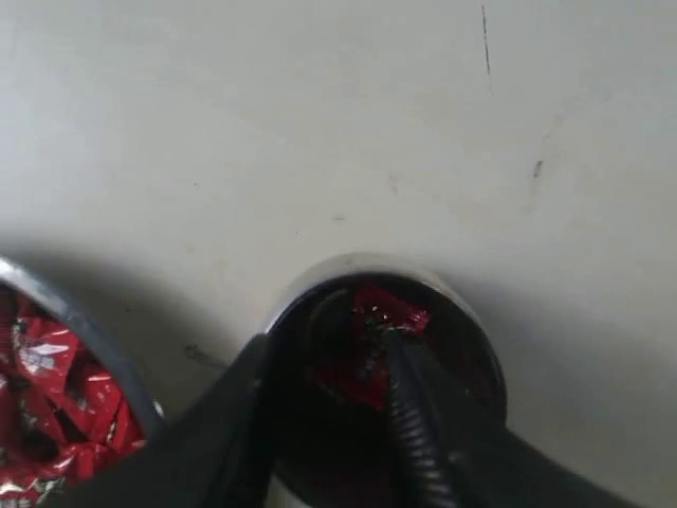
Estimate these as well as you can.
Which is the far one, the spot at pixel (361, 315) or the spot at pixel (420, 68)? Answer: The spot at pixel (420, 68)
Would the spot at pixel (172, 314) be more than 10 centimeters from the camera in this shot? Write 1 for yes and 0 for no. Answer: 1
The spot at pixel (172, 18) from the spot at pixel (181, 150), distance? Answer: 5.4 centimeters
